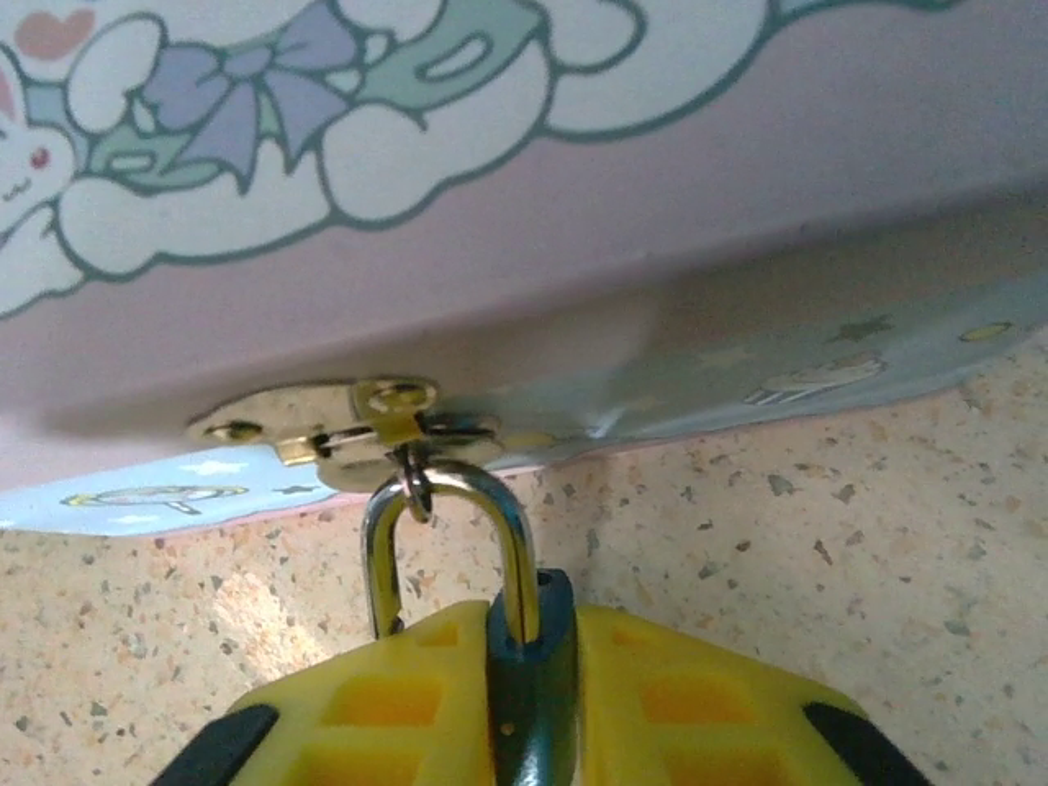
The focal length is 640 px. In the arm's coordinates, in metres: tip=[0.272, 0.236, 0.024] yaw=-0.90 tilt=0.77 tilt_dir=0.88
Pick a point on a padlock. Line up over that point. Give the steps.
Padlock: at (533, 642)
Where the gripper would land: (536, 637)
Offset right in the picture ≈ 0.002 m
Offset up in the picture ≈ 0.001 m
Picture right, in the arm's axes = (cos(yaw), sin(yaw)) = (cos(-0.90), sin(-0.90)) = (0.622, -0.783)
Picture up, in the arm's axes = (-sin(yaw), cos(yaw)) = (0.783, 0.622)
Move = offset right × picture right + offset up × picture up = 0.002 × (0.622, -0.783) + 0.001 × (0.783, 0.622) = (0.002, -0.001) m
Goal = tip + move = (0.272, 0.236) + (0.002, -0.001) = (0.274, 0.235) m
Length of the move = √(0.002² + (-0.001)²) = 0.002 m
Lined up before moving (within 0.02 m)? 0.002 < 0.02, so yes
